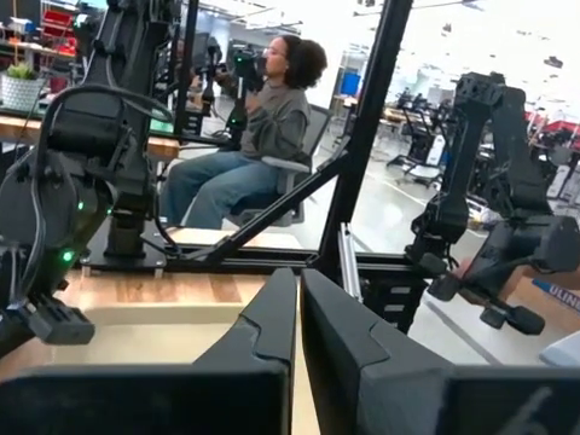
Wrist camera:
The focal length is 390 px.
> Depth-wise, which is further back, the spot at pixel column 312, row 25 or the spot at pixel column 216, row 282?
My answer is the spot at pixel column 312, row 25.
> From the camera's point of view, is the spot at pixel column 40, row 82 more than 2.7 ft away? Write 1 for yes and 0 for no.
1
> Between the spot at pixel column 376, row 344 and the spot at pixel column 427, row 139, which is further from where the shot was taken?
The spot at pixel column 427, row 139.
> Could you tell me how far apart the spot at pixel column 312, row 25 and the spot at pixel column 376, row 344 really are, in feet?
About 15.1 ft.
> Find the distance between the spot at pixel column 502, row 51 and the camera. Give it in feet.
About 15.7 ft from the camera.
> Depth reading at the spot at pixel column 295, row 167, in feet?
It's about 6.3 ft away.
